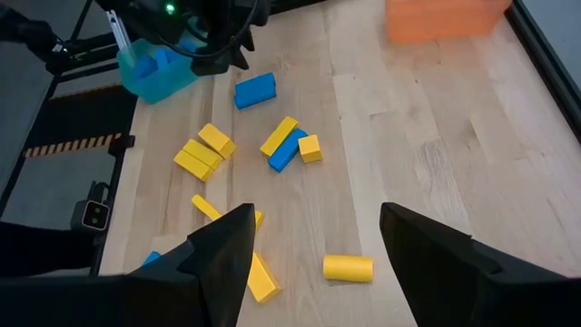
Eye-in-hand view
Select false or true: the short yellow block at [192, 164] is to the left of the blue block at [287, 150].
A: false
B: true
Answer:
B
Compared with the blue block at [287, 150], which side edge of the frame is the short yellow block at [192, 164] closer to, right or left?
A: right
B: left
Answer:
B
